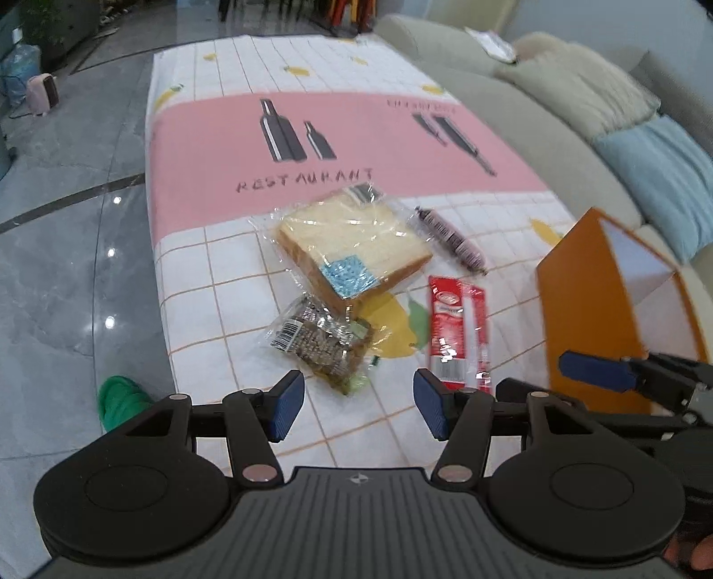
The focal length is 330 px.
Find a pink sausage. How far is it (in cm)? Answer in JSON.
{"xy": [450, 238], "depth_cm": 33.3}
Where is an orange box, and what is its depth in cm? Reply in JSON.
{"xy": [584, 321], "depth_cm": 26.1}
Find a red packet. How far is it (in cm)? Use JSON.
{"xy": [457, 332], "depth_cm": 28.3}
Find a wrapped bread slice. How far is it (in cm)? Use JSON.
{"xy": [352, 250], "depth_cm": 27.2}
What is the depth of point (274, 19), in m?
2.20
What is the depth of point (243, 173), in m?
0.34
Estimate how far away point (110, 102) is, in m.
1.02
